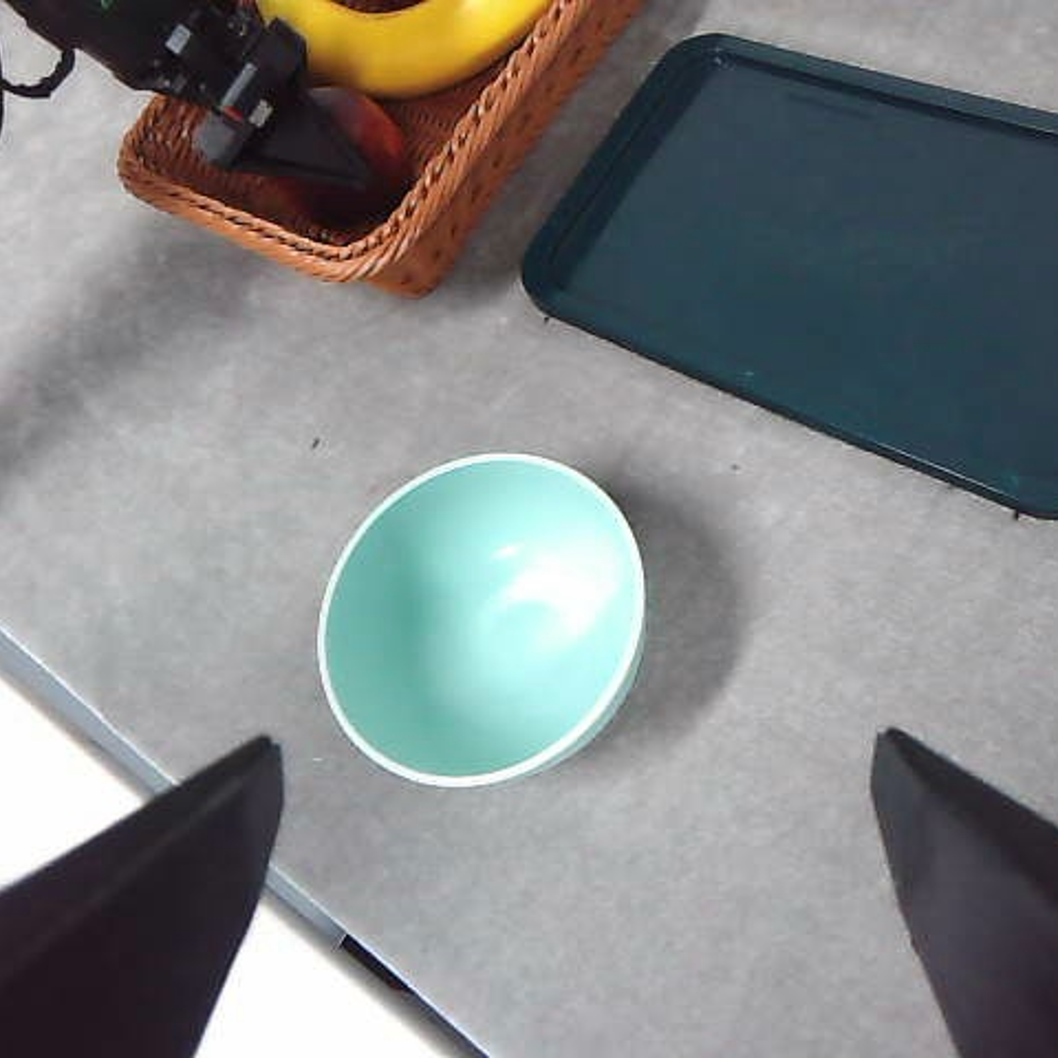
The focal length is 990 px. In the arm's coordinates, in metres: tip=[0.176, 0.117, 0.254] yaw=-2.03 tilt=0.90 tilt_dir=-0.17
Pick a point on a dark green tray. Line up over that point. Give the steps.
Dark green tray: pixel (913, 265)
Where the gripper would land: (817, 943)
Error right in the image ≈ 0.065 m
Error up in the image ≈ 0.250 m
Image right, in the arm's axes = (cos(yaw), sin(yaw)) = (cos(-2.03), sin(-2.03)) = (-0.443, -0.896)
Image up, in the arm's axes = (-sin(yaw), cos(yaw)) = (0.896, -0.443)
Move = error right × image right + error up × image up = 0.065 × (-0.443, -0.896) + 0.250 × (0.896, -0.443) = (0.195, -0.169) m
Target = tip + move = (0.176, 0.117) + (0.195, -0.169) = (0.371, -0.052) m
Distance to move = √(0.195² + (-0.169)²) = 0.258 m
Lined up before the move (within 0.02 m)? 0.258 ≥ 0.02, so no
